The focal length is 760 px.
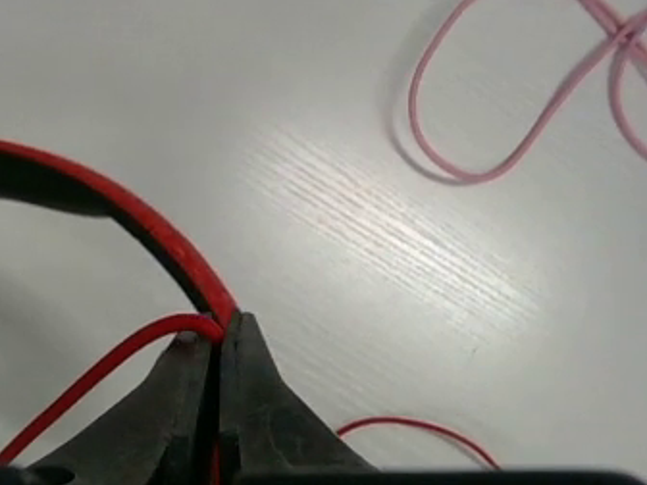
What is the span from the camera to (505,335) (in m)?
0.428

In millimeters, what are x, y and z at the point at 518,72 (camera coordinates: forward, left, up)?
(446, -111, 98)

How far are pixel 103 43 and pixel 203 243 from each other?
0.388 feet

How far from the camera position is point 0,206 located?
0.371m

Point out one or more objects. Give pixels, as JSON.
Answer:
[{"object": "thin red cable", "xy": [87, 380]}]

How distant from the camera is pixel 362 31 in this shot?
16.78 inches

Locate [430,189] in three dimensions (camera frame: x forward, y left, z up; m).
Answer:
(0.427, -0.058, 0.029)

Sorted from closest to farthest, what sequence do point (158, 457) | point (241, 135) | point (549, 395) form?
point (158, 457), point (241, 135), point (549, 395)

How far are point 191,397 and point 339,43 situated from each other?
0.350 metres

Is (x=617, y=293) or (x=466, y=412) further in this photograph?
(x=617, y=293)

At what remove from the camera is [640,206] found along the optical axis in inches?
17.95

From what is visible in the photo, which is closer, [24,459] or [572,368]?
[24,459]

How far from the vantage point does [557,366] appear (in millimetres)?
433

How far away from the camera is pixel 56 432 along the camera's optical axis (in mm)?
368

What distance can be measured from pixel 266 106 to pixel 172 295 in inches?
4.45

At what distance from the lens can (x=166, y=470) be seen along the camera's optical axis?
7.5 cm

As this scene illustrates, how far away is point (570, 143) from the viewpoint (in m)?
0.450

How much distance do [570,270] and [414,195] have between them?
0.326 feet
